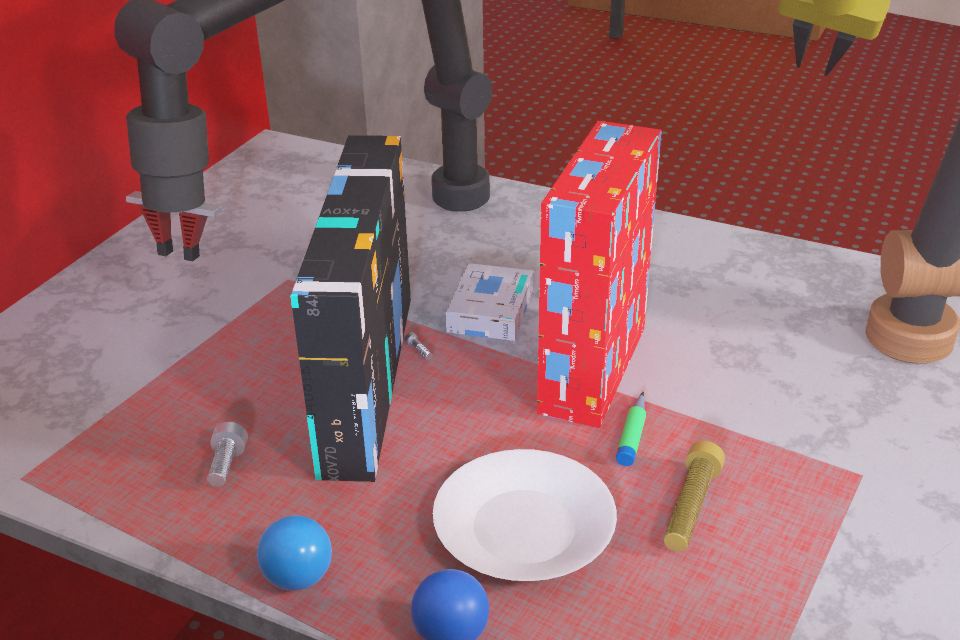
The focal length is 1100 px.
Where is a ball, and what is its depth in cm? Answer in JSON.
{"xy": [450, 606], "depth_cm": 77.1}
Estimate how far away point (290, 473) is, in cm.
96.0
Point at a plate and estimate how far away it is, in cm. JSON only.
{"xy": [524, 515], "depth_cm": 90.8}
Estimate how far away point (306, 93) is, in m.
2.17
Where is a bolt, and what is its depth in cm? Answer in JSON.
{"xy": [225, 450], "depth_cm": 95.3}
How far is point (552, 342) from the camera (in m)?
0.97
